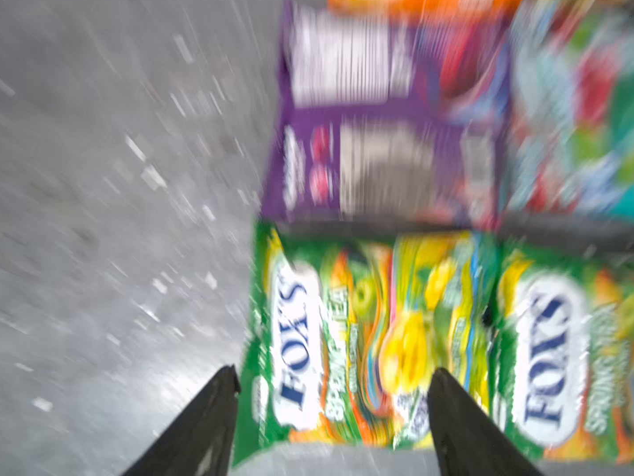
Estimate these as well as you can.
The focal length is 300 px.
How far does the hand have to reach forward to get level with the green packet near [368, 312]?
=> 67 mm
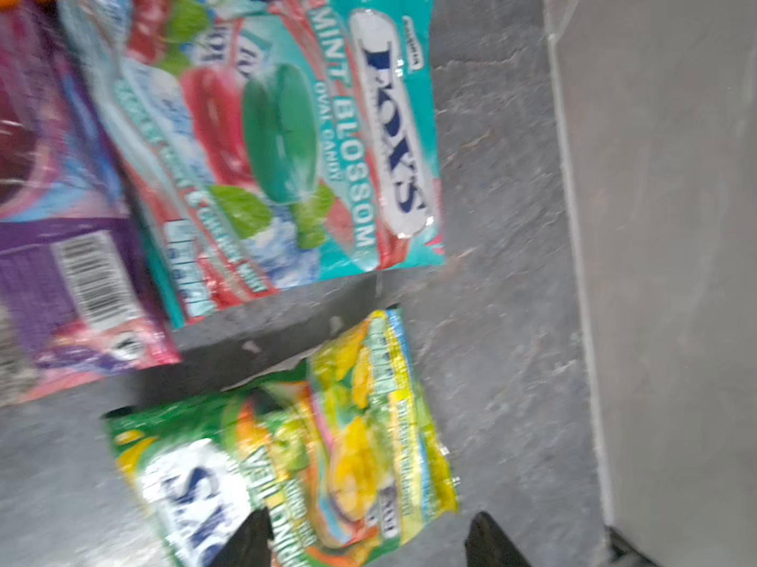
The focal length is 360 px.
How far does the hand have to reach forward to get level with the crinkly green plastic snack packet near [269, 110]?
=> 107 mm
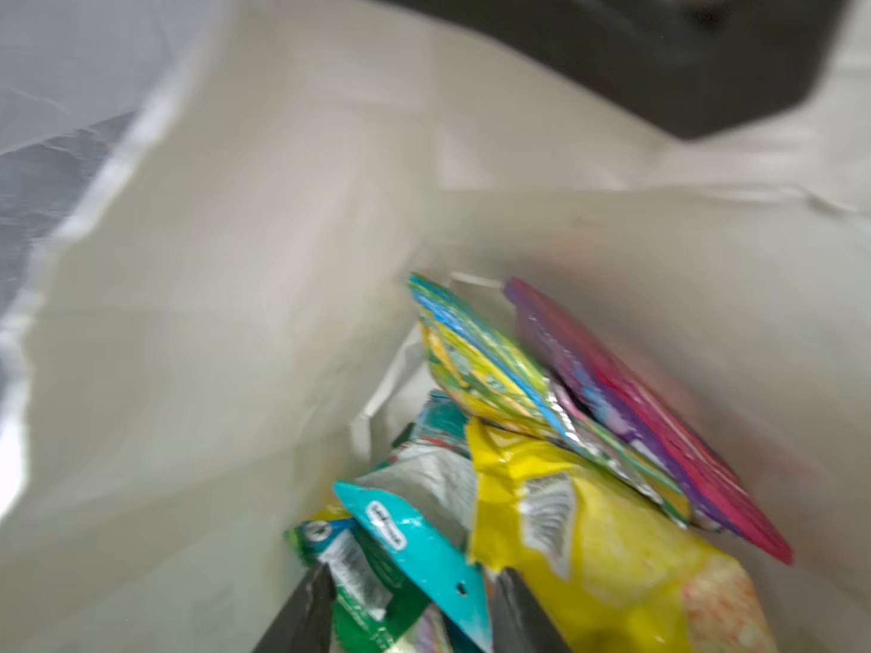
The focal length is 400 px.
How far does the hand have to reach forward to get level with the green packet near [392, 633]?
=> 36 mm
